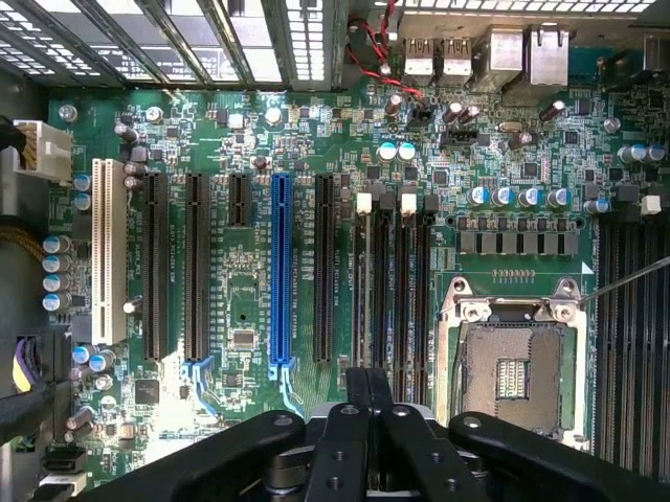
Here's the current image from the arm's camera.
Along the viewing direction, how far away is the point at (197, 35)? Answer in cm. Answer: 15.5
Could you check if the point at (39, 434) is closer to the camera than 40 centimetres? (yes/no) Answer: Yes
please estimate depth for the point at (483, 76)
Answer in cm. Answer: 18.8
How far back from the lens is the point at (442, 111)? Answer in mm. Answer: 204
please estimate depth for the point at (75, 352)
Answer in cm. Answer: 19.4
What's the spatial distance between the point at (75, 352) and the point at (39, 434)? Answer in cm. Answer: 3.6
